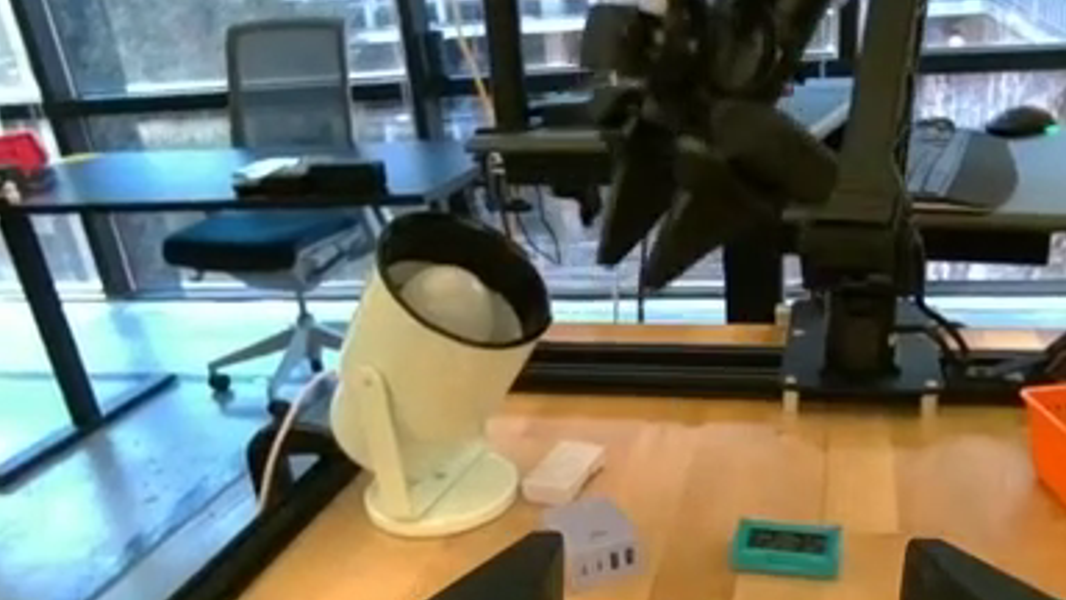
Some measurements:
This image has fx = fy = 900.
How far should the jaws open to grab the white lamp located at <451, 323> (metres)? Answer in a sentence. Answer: The width across the white lamp located at <451, 323> works out to 0.097 metres.
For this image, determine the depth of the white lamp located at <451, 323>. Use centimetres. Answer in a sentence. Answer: From where the picture was taken, the white lamp located at <451, 323> is about 53.9 centimetres away.
